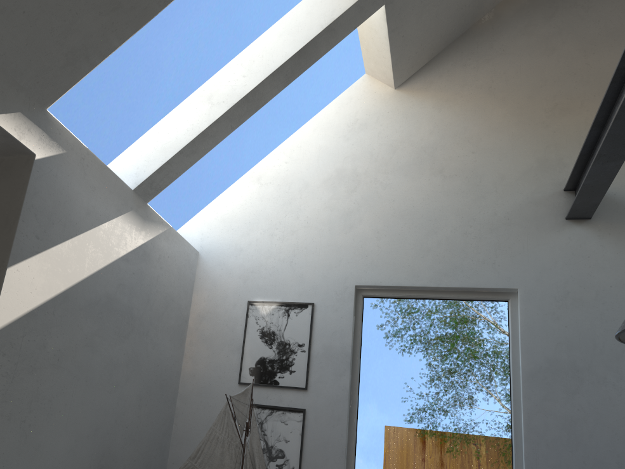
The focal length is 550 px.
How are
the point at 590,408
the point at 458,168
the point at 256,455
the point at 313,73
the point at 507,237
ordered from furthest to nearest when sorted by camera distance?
the point at 313,73
the point at 458,168
the point at 507,237
the point at 590,408
the point at 256,455

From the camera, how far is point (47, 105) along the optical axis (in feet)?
8.09

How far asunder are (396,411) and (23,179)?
2.50 metres

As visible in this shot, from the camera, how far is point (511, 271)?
11.7 ft

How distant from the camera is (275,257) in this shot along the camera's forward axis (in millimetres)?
3937

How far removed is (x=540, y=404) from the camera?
324 centimetres

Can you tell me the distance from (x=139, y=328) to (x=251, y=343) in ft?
2.68

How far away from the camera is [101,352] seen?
2819 millimetres

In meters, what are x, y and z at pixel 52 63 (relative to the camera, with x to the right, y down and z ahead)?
(-1.11, -0.74, 2.35)

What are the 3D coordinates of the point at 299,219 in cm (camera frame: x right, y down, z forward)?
(-9, -10, 402)

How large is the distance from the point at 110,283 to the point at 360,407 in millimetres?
1726

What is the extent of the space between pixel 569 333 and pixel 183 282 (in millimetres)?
2426

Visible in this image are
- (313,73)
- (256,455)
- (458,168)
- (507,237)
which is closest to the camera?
(256,455)

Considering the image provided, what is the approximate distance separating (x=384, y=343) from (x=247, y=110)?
1.69m

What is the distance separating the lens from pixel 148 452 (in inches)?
128

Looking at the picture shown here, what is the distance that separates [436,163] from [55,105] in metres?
8.75

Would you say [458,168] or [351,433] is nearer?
[351,433]

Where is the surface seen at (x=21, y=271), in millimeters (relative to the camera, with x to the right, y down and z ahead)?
(-1253, 157, 2261)

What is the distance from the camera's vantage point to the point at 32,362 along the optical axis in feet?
7.55

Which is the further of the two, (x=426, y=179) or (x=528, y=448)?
(x=426, y=179)

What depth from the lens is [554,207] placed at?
3.68 metres

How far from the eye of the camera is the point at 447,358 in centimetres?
353
